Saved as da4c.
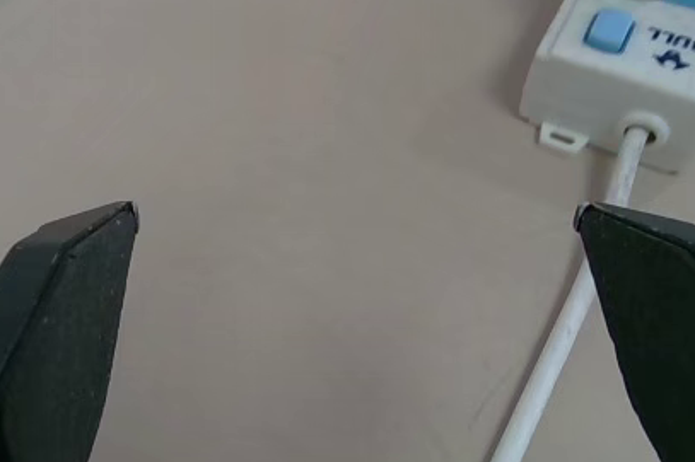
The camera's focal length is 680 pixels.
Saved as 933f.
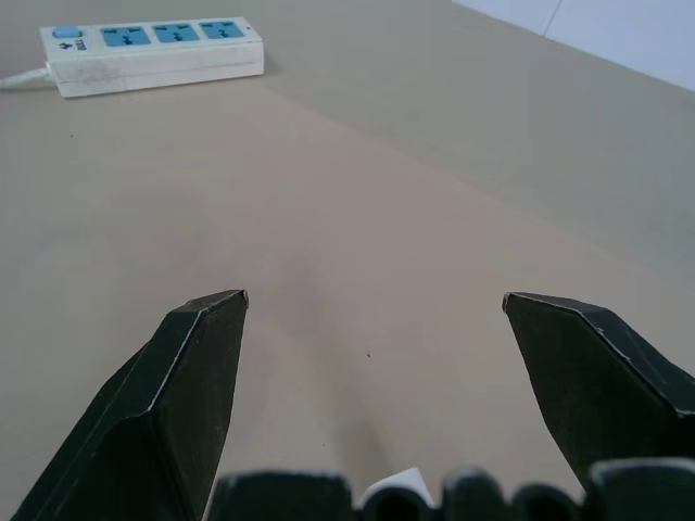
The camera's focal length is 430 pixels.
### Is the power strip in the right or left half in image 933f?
left

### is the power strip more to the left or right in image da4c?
right

